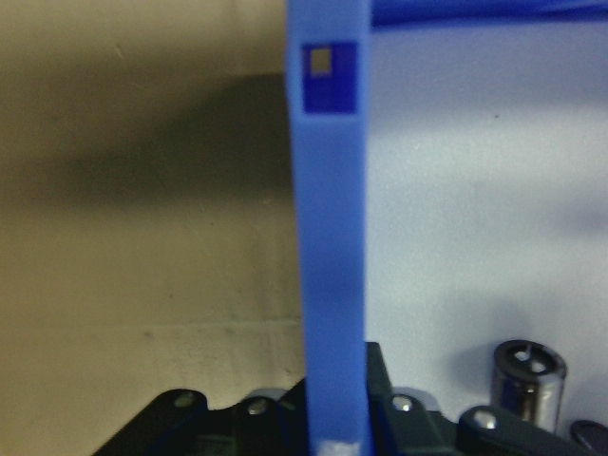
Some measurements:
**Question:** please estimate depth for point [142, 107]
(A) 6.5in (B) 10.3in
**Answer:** B

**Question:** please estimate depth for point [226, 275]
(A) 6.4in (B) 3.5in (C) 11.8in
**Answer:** C

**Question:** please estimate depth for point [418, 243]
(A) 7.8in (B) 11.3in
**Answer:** B

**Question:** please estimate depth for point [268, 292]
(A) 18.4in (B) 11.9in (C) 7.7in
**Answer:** B

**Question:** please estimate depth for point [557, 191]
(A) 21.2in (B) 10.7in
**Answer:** B

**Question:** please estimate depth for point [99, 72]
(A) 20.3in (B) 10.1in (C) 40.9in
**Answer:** B

